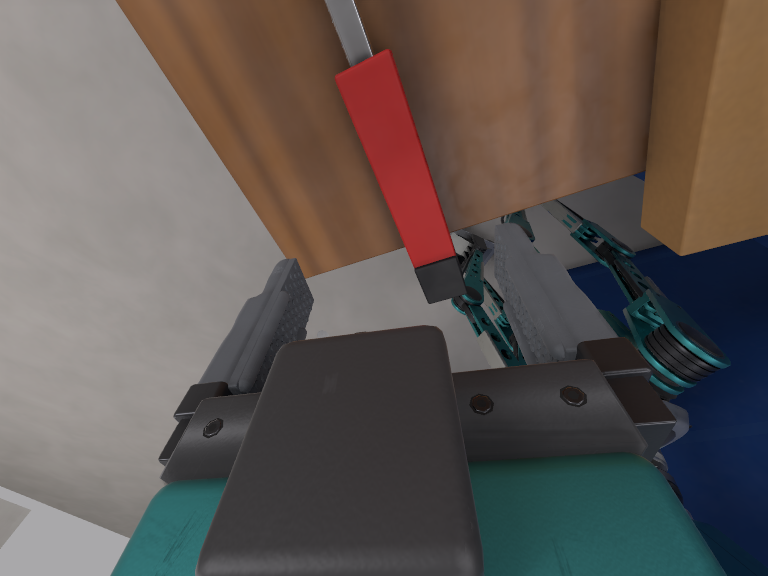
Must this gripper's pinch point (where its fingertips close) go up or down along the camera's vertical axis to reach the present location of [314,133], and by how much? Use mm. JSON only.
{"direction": "up", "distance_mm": 106}

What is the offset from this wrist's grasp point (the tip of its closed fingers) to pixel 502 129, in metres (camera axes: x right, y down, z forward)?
(0.081, -0.106, 0.075)

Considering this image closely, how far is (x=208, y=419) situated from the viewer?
76 mm

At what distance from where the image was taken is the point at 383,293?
1.438 m

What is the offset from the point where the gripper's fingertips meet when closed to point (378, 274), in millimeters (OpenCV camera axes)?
(-30, -48, 1219)

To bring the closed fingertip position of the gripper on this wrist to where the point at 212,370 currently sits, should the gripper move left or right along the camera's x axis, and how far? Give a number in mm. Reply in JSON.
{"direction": "left", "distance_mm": 62}

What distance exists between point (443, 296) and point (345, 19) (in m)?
0.202

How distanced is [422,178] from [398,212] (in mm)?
30

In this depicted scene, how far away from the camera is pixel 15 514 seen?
331.1 centimetres

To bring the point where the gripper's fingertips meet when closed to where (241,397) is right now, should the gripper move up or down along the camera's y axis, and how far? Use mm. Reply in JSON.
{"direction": "down", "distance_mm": 38}

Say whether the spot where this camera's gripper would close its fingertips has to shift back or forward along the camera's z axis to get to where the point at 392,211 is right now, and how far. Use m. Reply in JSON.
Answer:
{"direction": "forward", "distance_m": 0.079}

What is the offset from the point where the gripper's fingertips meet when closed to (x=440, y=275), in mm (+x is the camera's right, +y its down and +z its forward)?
(41, 1, 107)

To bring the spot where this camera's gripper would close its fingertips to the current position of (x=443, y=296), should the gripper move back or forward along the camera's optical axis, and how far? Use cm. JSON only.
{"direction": "forward", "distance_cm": 12.0}

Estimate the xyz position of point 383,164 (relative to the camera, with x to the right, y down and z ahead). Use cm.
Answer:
(0.0, -8.4, 21.7)

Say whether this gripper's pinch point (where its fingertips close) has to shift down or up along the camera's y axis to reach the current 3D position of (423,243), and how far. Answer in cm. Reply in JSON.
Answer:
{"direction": "up", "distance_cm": 2.4}

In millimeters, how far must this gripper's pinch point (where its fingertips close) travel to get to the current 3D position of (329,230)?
148

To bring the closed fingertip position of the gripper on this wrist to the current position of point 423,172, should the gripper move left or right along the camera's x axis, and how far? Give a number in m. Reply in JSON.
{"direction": "right", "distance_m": 0.021}

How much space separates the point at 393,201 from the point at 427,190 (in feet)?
0.084

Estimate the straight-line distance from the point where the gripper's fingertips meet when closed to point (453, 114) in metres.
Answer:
0.141

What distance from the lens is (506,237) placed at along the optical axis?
0.434 feet
